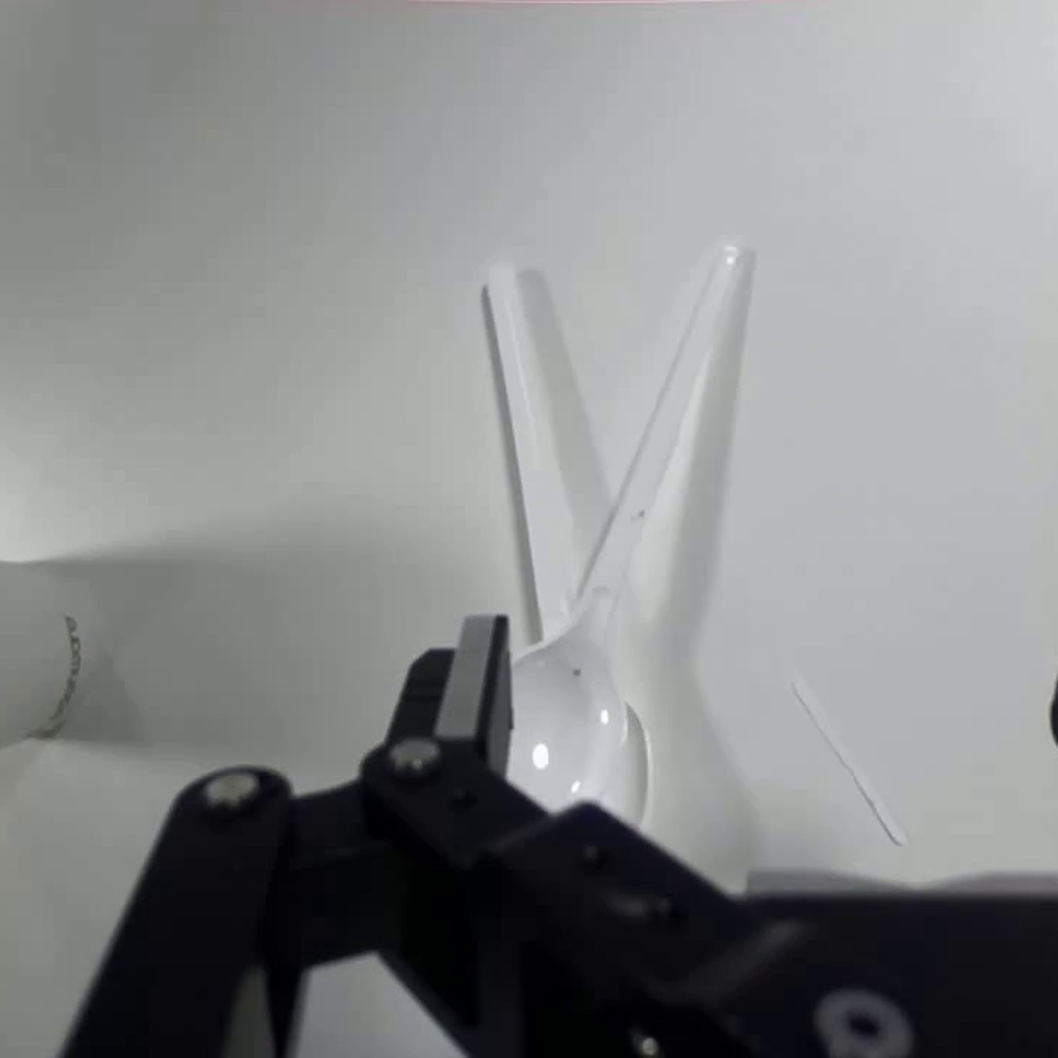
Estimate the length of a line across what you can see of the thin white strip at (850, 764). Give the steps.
Physical size: about 4.9 cm
Edges: (792, 676), (902, 843)
Size in pixels = sqrt((902 - 792)^2 + (843 - 676)^2) = 200 px
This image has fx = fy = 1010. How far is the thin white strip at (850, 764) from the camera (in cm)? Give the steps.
Depth = focal length * physical size / size in pixels = 1010 * 4.9 / 200 = 24.7 cm
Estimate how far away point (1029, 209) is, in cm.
24.5
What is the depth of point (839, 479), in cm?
25.6
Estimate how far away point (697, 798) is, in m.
0.264
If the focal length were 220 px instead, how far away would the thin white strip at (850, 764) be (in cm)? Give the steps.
Depth = focal length * physical size / size in pixels = 220 * 4.9 / 200 = 5.4 cm
